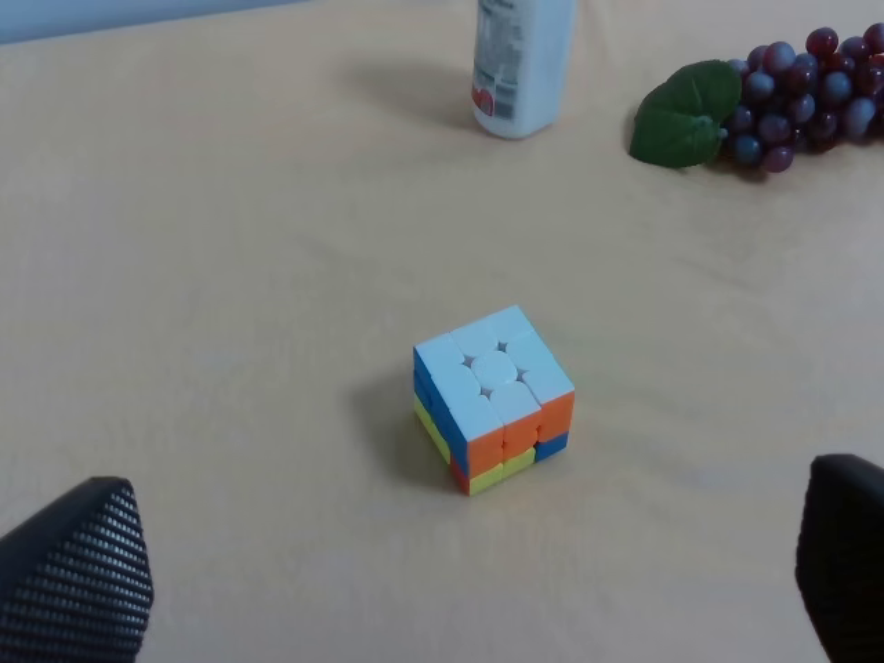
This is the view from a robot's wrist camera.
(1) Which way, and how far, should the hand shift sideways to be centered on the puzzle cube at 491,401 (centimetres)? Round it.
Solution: 2 centimetres to the right.
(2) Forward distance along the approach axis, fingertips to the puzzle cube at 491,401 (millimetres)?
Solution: 218 millimetres.
